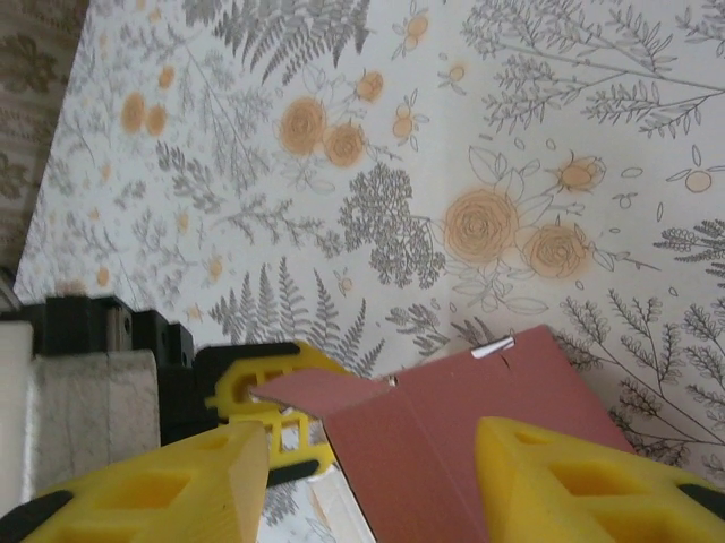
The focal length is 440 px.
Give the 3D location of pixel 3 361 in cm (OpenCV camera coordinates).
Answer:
(-7.1, 1.8, 8.6)

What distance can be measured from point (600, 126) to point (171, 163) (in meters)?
0.33

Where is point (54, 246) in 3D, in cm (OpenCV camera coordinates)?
(-35.0, -2.8, 49.2)

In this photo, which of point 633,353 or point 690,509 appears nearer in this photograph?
point 690,509

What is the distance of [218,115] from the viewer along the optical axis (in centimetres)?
35.5

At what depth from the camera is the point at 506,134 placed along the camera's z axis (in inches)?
9.19

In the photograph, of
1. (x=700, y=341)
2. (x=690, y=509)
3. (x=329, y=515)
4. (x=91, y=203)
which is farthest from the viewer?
(x=91, y=203)

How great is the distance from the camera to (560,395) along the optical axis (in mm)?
184

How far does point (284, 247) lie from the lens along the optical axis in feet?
1.02

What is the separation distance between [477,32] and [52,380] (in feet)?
0.83

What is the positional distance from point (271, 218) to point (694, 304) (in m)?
0.25

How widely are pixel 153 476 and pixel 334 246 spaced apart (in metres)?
0.22

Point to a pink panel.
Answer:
(453,451)

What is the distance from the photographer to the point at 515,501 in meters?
0.07

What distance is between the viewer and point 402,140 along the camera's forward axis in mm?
266

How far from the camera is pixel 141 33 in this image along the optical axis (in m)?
0.42

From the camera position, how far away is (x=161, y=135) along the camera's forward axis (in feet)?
1.29

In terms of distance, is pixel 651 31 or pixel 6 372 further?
pixel 651 31
